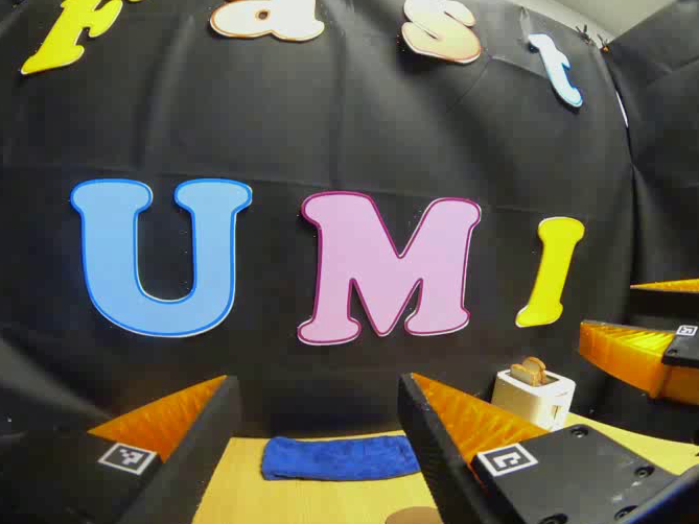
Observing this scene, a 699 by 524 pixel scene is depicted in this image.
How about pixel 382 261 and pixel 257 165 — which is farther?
pixel 382 261

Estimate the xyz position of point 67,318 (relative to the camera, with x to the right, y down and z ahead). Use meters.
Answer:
(-0.535, 0.146, 0.476)

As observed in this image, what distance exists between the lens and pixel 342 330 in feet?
2.046

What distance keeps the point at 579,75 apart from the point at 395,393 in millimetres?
1086

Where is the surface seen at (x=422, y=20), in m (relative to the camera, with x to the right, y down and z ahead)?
(0.189, -0.625, 0.580)

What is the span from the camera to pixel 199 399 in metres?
0.120

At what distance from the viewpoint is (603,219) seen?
0.697 meters

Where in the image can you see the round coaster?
(413, 520)

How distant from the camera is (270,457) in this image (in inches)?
23.77

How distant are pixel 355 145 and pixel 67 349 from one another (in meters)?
0.746

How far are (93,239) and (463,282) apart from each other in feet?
2.270

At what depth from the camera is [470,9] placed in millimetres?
604

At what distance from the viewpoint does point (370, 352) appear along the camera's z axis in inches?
25.55

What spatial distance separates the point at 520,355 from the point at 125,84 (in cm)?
110.7

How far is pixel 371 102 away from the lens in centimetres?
57.5

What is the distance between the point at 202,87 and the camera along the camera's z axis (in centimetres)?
50.1

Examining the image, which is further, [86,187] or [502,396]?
[502,396]
